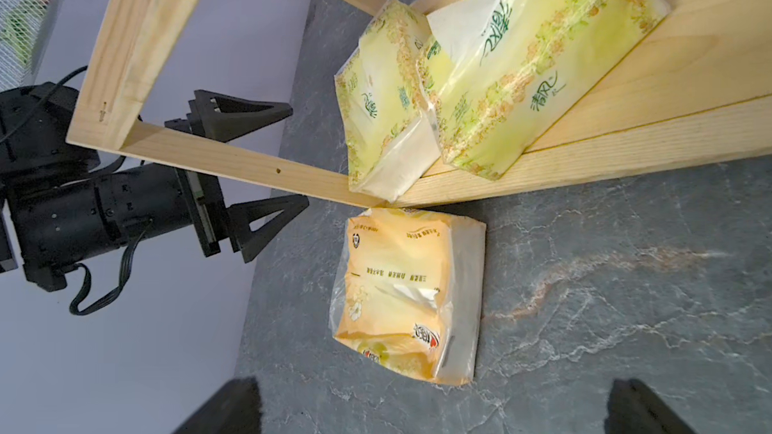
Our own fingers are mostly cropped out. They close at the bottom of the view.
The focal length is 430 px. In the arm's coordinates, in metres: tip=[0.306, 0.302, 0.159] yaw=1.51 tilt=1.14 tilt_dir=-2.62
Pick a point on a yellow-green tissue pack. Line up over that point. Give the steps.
Yellow-green tissue pack: pixel (555, 11)
Going straight down, the gripper lands at: (695, 387)
Gap right in the image: about -0.004 m
Gap up in the image: about 0.152 m
Image right, in the arm's axes = (cos(yaw), sin(yaw)) = (cos(1.51), sin(1.51)) = (0.061, 0.998)
Image up, in the arm's axes = (-sin(yaw), cos(yaw)) = (-0.998, 0.061)
Move = gap right * image right + gap up * image up = -0.004 * (0.061, 0.998) + 0.152 * (-0.998, 0.061) = (-0.152, 0.005) m
Target = tip + move = (0.306, 0.302) + (-0.152, 0.005) = (0.154, 0.307) m
Length of the move = sqrt((-0.152)^2 + 0.005^2) = 0.152 m
Lined up before the move (within 0.02 m)? 0.152 >= 0.02, so no
